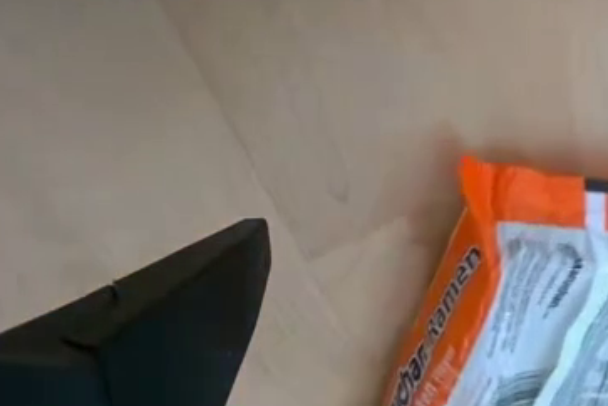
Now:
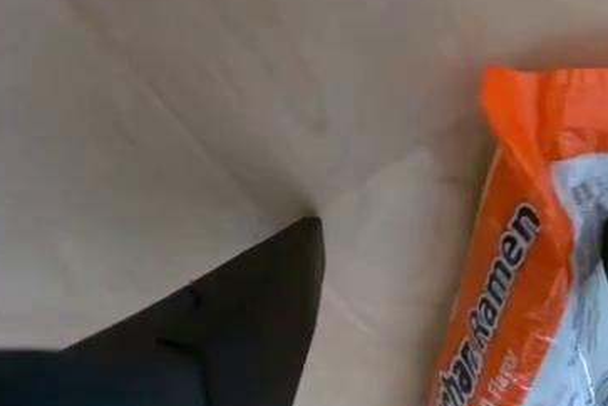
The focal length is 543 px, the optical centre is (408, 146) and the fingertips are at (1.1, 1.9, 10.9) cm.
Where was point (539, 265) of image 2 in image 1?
[478, 285]
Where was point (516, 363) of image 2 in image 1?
[454, 355]
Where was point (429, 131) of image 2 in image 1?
[408, 207]
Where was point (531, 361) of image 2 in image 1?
[464, 353]
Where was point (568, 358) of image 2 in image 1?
[487, 350]
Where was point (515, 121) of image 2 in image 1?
[477, 190]
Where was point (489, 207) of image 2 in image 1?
[453, 247]
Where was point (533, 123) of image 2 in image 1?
[489, 193]
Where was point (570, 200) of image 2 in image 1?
[505, 247]
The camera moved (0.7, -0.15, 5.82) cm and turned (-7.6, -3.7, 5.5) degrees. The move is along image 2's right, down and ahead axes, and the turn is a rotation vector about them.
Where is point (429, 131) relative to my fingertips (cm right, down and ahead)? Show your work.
In image 1: (408, 207)
Lens distortion: small
With the camera's turn undone = (408, 207) rotated by (7.6, 3.7, -5.5) degrees = (445, 133)
Disparity in x = 445 − 429 = 16 px
Pixels from centre = 445 − 408 = 37 px
Depth = (focal length × move right − pixels from centre × move ahead) / disparity = (543 × 0.7 − 37 × 5.82) / 16 = (380.1 − 215.34) / 16 = 164.76 / 16 = 10.3 cm
Right of the camera = (x − centre x) × depth / focal length = (429 − 408) × 10.3 / 543 = 0.4 cm
Down from the camera = (y − centre y) × depth / focal length = (131 − 146) × 10.3 / 543 = -0.3 cm
Offset = (right, down, depth) − fingertips = (0.4, -0.3, 10.3) − (1.1, 1.9, 10.9) = (-0.7, -2.2, -0.6) cm
Would the fingertips close on that exact spot? no
